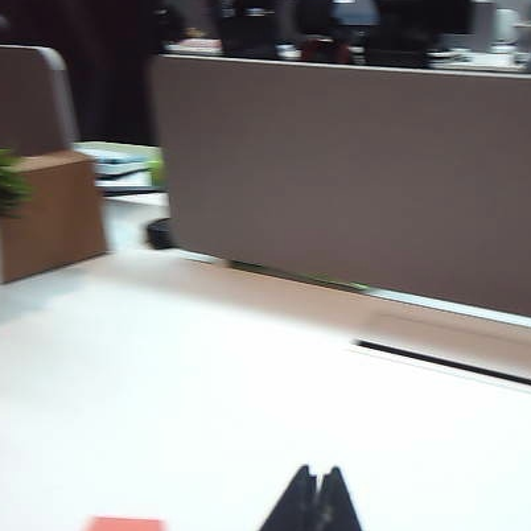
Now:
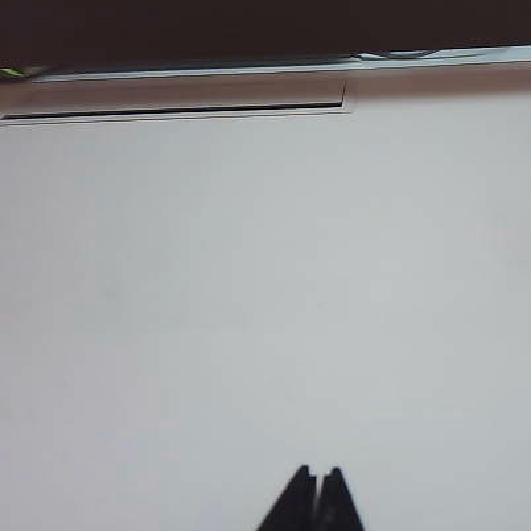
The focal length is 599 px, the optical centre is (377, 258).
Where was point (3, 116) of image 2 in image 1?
[355, 339]
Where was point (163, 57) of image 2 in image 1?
[484, 307]
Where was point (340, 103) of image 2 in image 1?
out of view
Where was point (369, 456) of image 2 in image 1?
out of view
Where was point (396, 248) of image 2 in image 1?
out of view
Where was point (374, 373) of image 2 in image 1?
out of view
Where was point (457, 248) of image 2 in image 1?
out of view
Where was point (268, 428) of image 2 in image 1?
out of view
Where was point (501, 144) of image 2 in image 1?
out of view
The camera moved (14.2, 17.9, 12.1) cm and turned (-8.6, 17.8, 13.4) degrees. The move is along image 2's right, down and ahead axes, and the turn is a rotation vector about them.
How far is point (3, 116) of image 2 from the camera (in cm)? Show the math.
Same point in image 1: (355, 339)
Lens distortion: small
Corrected for the turn = (355, 339) rotated by (8.6, -17.8, -13.4) degrees = (173, 276)
Shift in x = 173 - 3 = 170 px
Pixels from centre = 173 - 377 = -204 px
Depth = (focal length * move right - pixels from centre * move ahead) / shift = (599 * 14.2 - (-204) * 12.1) / 170 = (8505.8 - (-2468.4)) / 170 = 10974.2 / 170 = 64.6 cm
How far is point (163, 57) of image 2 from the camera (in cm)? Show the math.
Same point in image 1: (484, 307)
Lens distortion: small
Corrected for the turn = (484, 307) rotated by (8.6, -17.8, -13.4) degrees = (295, 213)
Shift in y = 213 - 57 = 156 px
Pixels from centre = 213 - 258 = -45 px
Depth = (focal length * move down - pixels from centre * move ahead) / shift = (599 * 17.9 - (-45) * 12.1) / 156 = (10722.1 - (-544.5)) / 156 = 11266.6 / 156 = 72.2 cm
